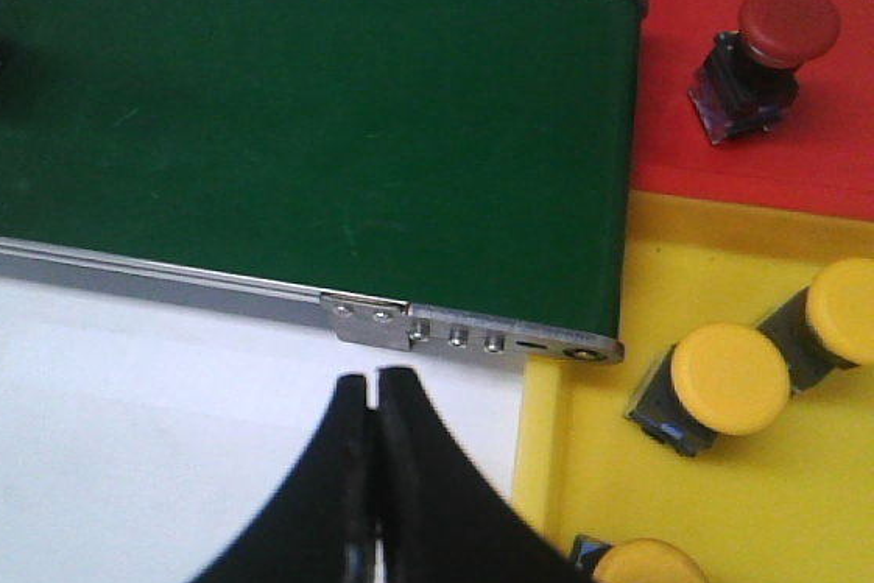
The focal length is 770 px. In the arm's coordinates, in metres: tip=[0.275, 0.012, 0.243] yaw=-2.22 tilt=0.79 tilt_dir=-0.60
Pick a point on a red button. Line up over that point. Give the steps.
Red button: pixel (789, 21)
Spot straight below the gripper: (419, 527)
Error right in the picture ≈ 0.157 m
Error up in the picture ≈ 0.180 m
Picture right, in the arm's axes = (cos(yaw), sin(yaw)) = (cos(-2.22), sin(-2.22)) = (-0.605, -0.797)
Picture up, in the arm's axes = (-sin(yaw), cos(yaw)) = (0.797, -0.605)
Move = error right · picture right + error up · picture up = 0.157 · (-0.605, -0.797) + 0.180 · (0.797, -0.605) = (0.048, -0.234) m
Target = tip + move = (0.275, 0.012) + (0.048, -0.234) = (0.323, -0.222) m
Length of the move = √(0.048² + (-0.234)²) = 0.239 m
Lined up already (within 0.02 m)? 0.239 ≥ 0.02, so no
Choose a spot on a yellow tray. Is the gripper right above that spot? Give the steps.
Yellow tray: pixel (771, 508)
Spot straight below the gripper: (419, 527)
Error right in the picture ≈ 0.143 m
Error up in the picture ≈ 0.004 m
Picture right, in the arm's axes = (cos(yaw), sin(yaw)) = (cos(-2.22), sin(-2.22)) = (-0.605, -0.797)
Picture up, in the arm's axes = (-sin(yaw), cos(yaw)) = (0.797, -0.605)
Move = error right · picture right + error up · picture up = 0.143 · (-0.605, -0.797) + 0.004 · (0.797, -0.605) = (-0.083, -0.116) m
Target = tip + move = (0.275, 0.012) + (-0.083, -0.116) = (0.192, -0.104) m
Length of the move = √((-0.083)² + (-0.116)²) = 0.143 m
Lined up (within 0.02 m)? 0.143 ≥ 0.02, so no
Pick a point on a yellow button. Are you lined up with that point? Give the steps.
Yellow button: pixel (729, 376)
Spot straight below the gripper: (419, 527)
Error right in the picture ≈ 0.108 m
Error up in the picture ≈ 0.041 m
Picture right, in the arm's axes = (cos(yaw), sin(yaw)) = (cos(-2.22), sin(-2.22)) = (-0.605, -0.797)
Picture up, in the arm's axes = (-sin(yaw), cos(yaw)) = (0.797, -0.605)
Move = error right · picture right + error up · picture up = 0.108 · (-0.605, -0.797) + 0.041 · (0.797, -0.605) = (-0.033, -0.111) m
Target = tip + move = (0.275, 0.012) + (-0.033, -0.111) = (0.242, -0.099) m
Length of the move = √((-0.033)² + (-0.111)²) = 0.116 m
Lined up (within 0.02 m)? 0.116 ≥ 0.02, so no
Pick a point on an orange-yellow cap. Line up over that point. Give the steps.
Orange-yellow cap: pixel (644, 571)
Spot straight below the gripper: (419, 527)
Error right in the picture ≈ 0.071 m
Error up in the picture ≈ -0.019 m
Picture right, in the arm's axes = (cos(yaw), sin(yaw)) = (cos(-2.22), sin(-2.22)) = (-0.605, -0.797)
Picture up, in the arm's axes = (-sin(yaw), cos(yaw)) = (0.797, -0.605)
Move = error right · picture right + error up · picture up = 0.071 · (-0.605, -0.797) + (-0.019) · (0.797, -0.605) = (-0.058, -0.045) m
Target = tip + move = (0.275, 0.012) + (-0.058, -0.045) = (0.217, -0.033) m
Length of the move = √((-0.058)² + (-0.045)²) = 0.073 m
Lined up already (within 0.02 m)? 0.073 ≥ 0.02, so no
